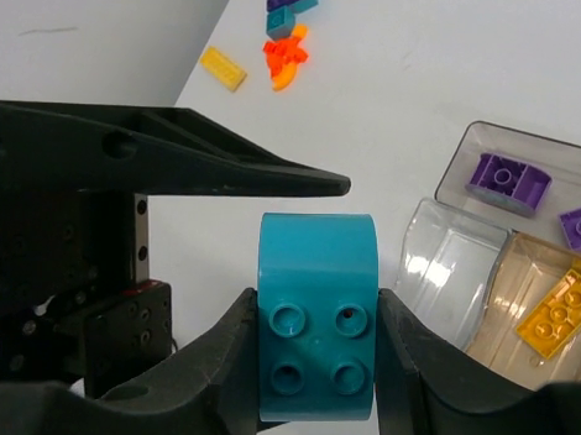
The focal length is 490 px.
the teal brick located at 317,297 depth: 5.0 in
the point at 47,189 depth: 5.2 in
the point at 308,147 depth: 22.2 in
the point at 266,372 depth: 5.0 in
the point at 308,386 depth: 5.1 in
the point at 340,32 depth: 23.2 in
